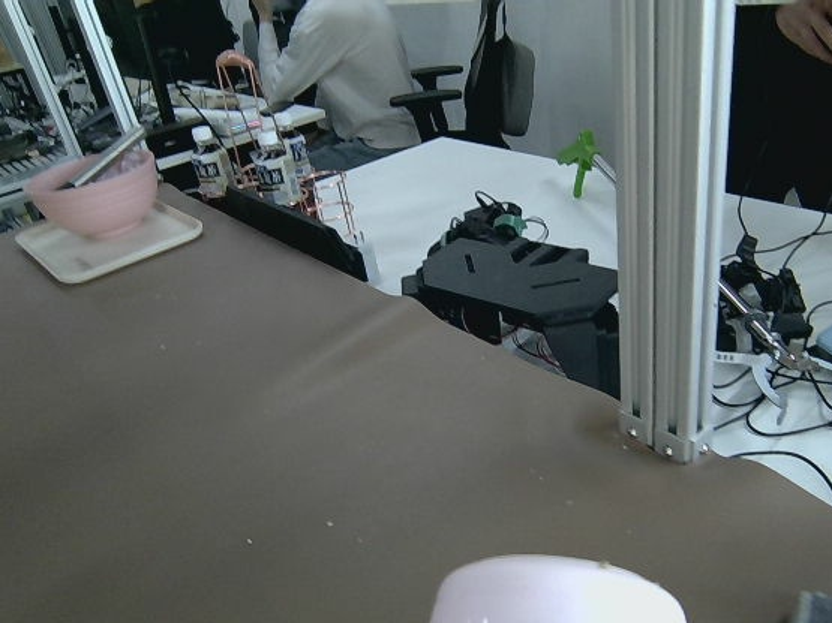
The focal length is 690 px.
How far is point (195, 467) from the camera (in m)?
0.60
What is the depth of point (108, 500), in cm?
57.6
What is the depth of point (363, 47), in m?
2.33
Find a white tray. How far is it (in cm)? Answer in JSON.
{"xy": [75, 258], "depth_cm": 105.1}
